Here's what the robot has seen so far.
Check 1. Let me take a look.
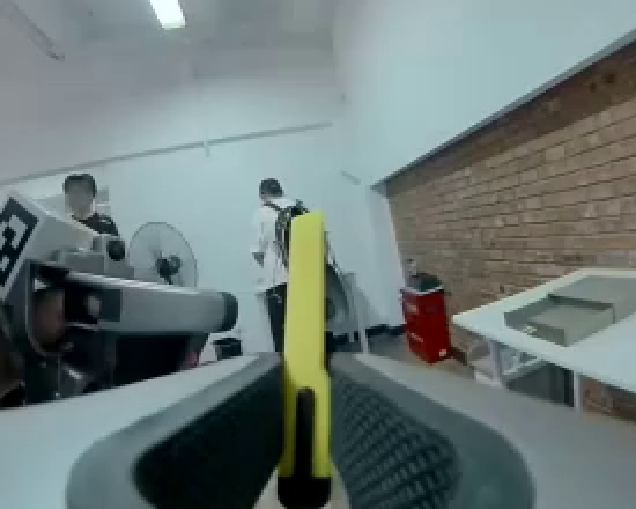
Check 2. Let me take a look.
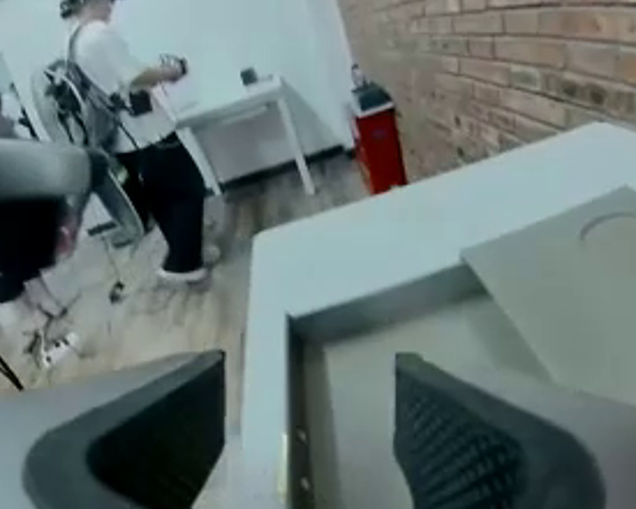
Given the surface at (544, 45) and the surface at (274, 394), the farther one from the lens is the surface at (544, 45).
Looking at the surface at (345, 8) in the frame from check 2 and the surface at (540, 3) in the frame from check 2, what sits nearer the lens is the surface at (540, 3) in the frame from check 2.
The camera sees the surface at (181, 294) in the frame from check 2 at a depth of 1767 millimetres.
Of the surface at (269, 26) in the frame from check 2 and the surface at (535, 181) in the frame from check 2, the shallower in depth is the surface at (535, 181) in the frame from check 2.
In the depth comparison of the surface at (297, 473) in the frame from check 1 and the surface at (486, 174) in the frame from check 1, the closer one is the surface at (297, 473) in the frame from check 1.
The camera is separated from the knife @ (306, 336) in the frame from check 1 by 123 millimetres.
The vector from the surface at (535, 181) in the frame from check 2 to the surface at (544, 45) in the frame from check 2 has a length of 341 millimetres.
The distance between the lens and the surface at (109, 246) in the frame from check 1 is 237 millimetres.
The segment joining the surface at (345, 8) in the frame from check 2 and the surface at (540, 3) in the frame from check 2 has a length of 1663 millimetres.
